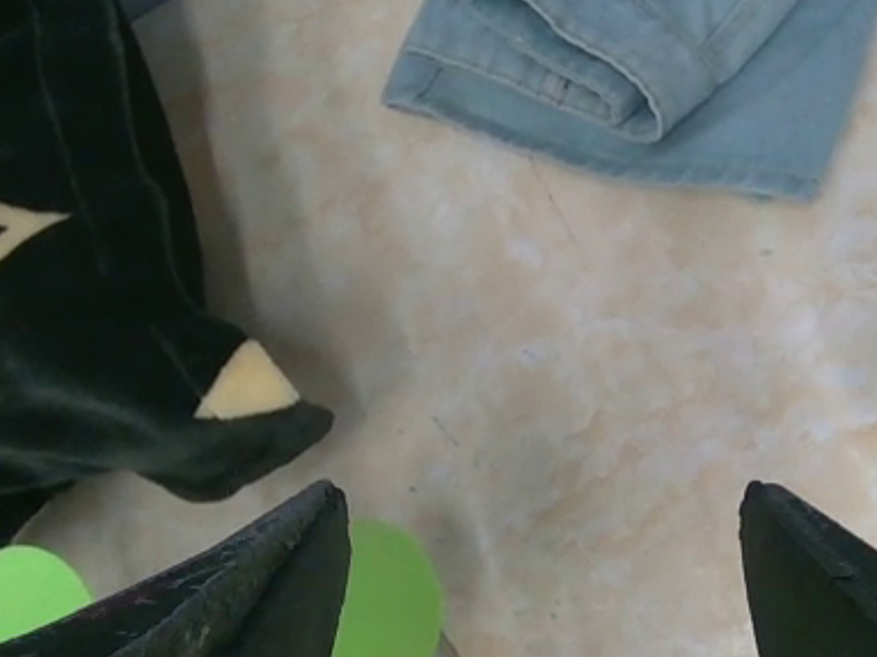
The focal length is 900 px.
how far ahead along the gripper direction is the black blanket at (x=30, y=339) 7.8 in
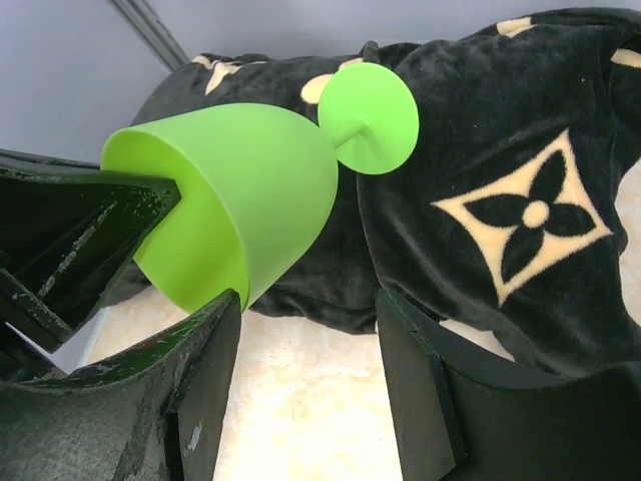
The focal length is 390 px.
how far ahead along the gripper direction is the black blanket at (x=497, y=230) 5.5 in
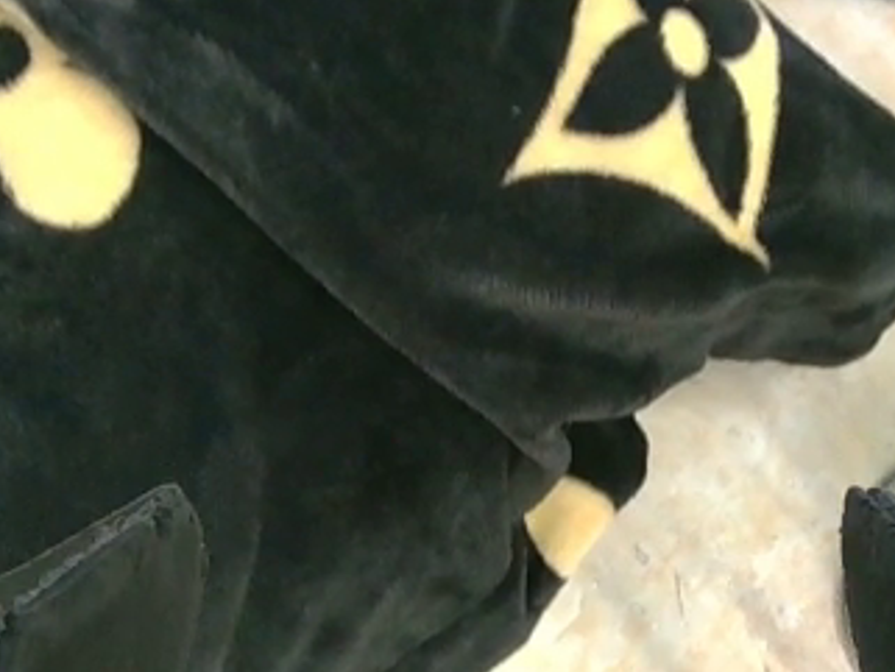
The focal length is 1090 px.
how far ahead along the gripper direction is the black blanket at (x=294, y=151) 6.5 in
